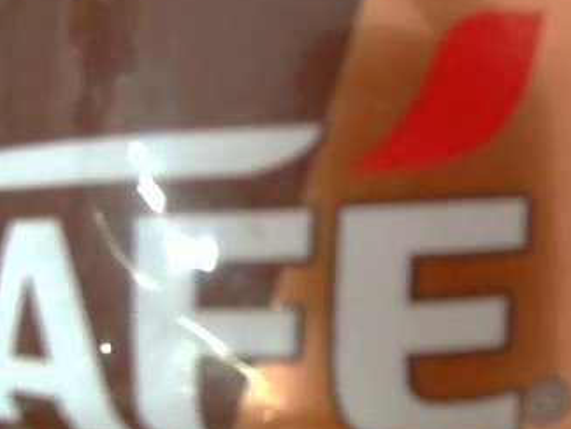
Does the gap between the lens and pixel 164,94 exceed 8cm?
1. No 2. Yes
1. No
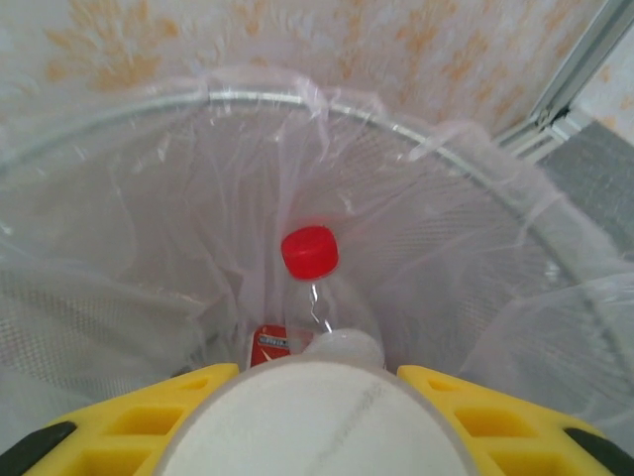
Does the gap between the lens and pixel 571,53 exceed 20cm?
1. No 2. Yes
2. Yes
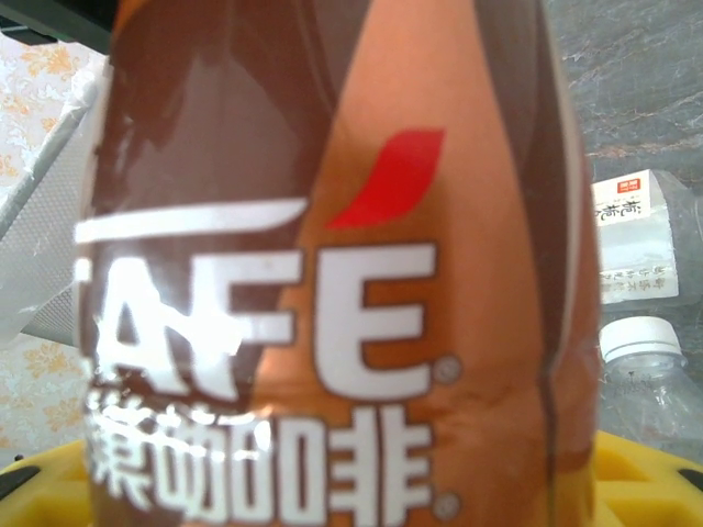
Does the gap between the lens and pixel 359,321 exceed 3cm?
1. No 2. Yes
2. Yes
